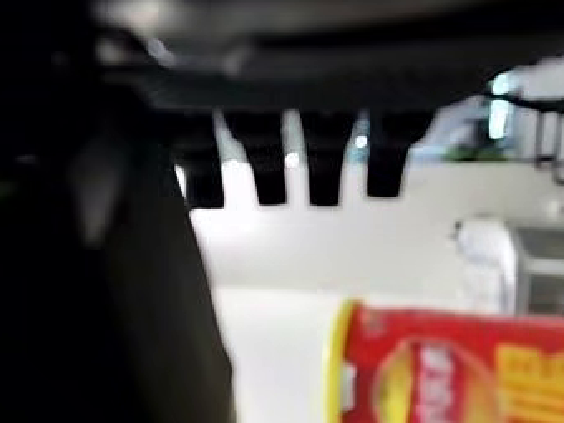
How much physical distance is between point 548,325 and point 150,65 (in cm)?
18.4

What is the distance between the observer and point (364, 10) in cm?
5.2

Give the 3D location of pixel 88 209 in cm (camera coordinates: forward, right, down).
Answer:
(6.0, -2.3, 0.0)

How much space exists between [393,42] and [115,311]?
0.05 m

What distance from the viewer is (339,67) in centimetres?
6.3

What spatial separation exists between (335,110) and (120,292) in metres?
0.04

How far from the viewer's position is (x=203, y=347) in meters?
0.08

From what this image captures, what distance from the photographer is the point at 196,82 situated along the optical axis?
0.229ft

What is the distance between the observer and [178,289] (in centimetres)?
7.7

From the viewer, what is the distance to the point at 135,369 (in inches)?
2.64

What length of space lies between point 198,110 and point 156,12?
0.03 metres

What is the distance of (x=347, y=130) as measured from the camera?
12.4 centimetres

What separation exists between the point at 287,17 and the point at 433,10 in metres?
0.01

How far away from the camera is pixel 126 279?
0.07 m

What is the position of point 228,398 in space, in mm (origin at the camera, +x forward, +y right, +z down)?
(92, -10, 34)

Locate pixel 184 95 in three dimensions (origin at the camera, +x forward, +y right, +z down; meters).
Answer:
(0.074, -0.014, -0.017)

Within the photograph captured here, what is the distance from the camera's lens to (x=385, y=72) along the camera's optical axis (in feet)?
0.21

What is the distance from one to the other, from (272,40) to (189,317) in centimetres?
4.5
